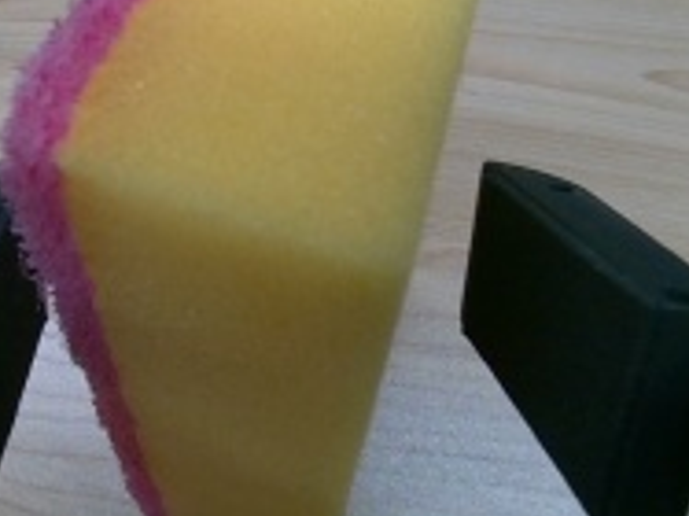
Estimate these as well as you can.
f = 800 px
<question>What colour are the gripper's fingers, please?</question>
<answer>Black</answer>
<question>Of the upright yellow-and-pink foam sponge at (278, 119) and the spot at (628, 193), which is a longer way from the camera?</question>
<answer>the spot at (628, 193)</answer>
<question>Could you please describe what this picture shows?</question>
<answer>A yellow sponge with a pink scouring layer is seen up close between two black gripper fingers, above a light wood-grain surface.</answer>
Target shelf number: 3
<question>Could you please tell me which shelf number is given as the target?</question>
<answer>The target shelf number is 3.</answer>
